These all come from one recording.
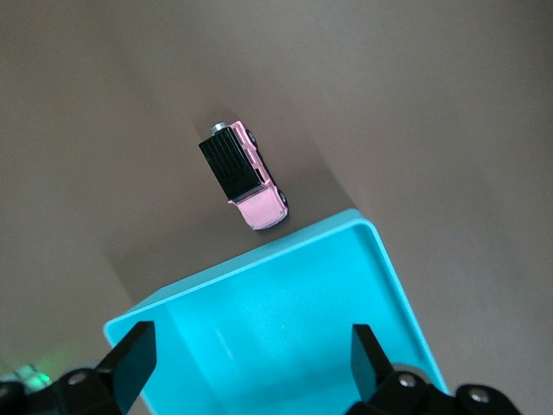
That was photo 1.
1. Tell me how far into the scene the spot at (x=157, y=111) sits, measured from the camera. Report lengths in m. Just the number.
0.413
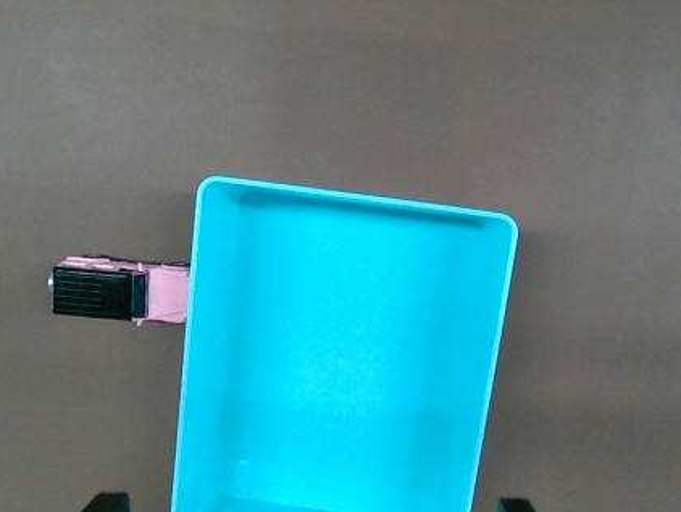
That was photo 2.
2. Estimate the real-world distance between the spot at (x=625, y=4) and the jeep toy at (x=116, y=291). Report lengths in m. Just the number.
0.498
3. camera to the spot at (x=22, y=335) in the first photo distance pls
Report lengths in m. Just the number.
0.525
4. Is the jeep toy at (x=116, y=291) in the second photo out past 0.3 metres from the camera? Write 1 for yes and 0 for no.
1
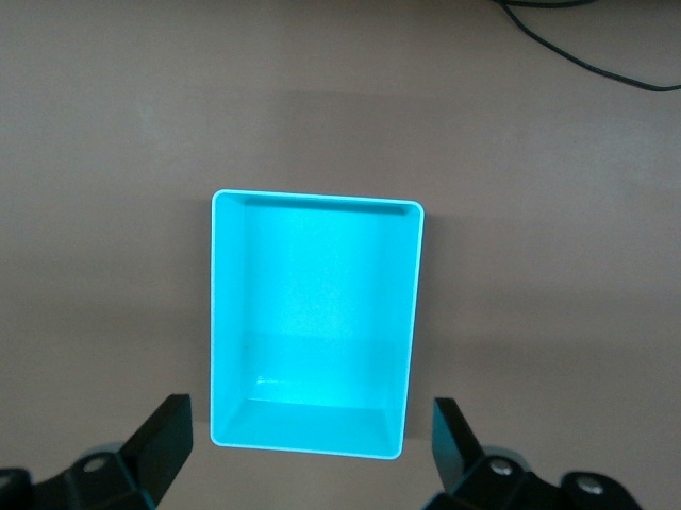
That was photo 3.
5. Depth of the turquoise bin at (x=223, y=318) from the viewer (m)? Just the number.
0.512
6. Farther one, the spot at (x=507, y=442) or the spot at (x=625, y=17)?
spot at (x=507, y=442)
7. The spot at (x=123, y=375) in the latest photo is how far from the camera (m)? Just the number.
0.613
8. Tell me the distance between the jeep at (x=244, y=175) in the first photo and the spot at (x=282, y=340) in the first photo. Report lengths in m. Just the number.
0.230
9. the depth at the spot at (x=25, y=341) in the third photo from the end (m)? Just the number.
0.526
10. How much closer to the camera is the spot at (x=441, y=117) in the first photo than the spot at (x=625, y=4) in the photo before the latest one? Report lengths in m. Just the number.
0.167
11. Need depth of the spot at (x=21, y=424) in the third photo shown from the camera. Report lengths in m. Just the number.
0.632
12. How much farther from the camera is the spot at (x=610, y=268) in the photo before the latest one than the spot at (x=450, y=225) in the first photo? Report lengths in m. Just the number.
0.170
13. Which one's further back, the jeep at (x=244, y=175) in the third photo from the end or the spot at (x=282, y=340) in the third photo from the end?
spot at (x=282, y=340) in the third photo from the end
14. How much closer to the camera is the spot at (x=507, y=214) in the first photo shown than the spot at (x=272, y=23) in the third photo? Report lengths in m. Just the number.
0.160
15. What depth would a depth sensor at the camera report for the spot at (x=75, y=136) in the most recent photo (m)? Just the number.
0.563
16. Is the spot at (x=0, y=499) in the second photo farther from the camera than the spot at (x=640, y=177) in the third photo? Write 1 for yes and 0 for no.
1
